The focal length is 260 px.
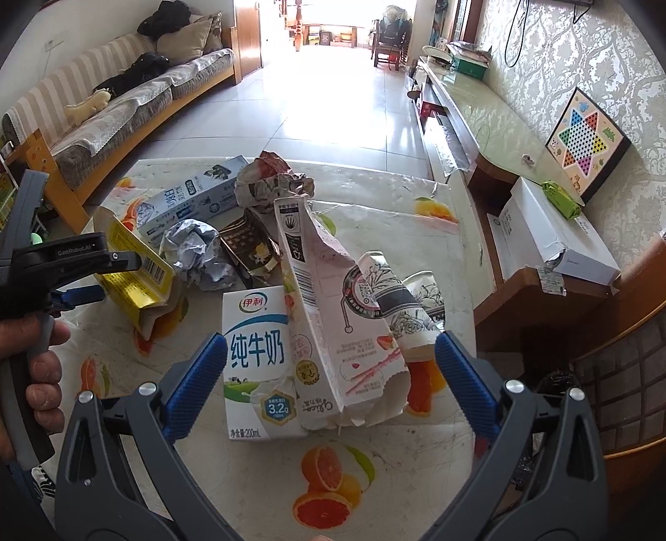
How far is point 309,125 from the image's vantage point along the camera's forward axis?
129.7cm

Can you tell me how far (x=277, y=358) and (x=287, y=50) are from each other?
13.077 feet

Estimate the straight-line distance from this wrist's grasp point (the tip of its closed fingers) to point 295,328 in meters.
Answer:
0.03

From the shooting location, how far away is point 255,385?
0.14 metres

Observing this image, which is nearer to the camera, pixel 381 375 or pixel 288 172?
pixel 381 375

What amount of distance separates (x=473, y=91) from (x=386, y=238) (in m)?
1.17

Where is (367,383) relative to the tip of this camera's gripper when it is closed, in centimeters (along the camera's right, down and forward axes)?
(2.1, 4.0, 1.7)

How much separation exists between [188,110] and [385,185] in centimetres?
196.7

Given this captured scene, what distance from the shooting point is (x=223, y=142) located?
117.5cm

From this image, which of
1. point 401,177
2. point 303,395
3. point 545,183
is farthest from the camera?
point 545,183

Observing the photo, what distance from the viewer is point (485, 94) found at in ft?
2.95

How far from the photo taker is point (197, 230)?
0.21m

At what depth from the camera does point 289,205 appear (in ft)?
0.60

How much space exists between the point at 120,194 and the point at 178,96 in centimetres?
141.9

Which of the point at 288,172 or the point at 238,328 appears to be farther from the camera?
the point at 288,172

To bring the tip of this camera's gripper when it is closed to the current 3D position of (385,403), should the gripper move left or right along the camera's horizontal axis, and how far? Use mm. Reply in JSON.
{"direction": "right", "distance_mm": 33}

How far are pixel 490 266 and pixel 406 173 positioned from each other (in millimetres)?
722

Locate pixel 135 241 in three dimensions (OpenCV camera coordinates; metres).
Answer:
(-0.183, -0.018, 0.188)

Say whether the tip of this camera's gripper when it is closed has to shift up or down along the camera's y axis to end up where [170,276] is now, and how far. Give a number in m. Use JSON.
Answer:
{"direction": "up", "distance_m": 0.024}

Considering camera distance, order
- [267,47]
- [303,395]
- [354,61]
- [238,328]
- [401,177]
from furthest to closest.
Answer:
[354,61], [267,47], [401,177], [238,328], [303,395]

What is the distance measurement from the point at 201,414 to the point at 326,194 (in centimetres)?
26.7

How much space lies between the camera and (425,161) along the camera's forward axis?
1.16m

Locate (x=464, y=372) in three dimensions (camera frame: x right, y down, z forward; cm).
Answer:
(4.8, 4.0, 7.7)

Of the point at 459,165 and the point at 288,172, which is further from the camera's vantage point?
the point at 459,165

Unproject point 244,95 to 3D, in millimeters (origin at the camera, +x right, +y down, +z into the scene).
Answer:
(-681, -1301, 1622)

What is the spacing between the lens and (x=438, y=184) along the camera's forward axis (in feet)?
1.07

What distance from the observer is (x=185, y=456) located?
0.13 metres
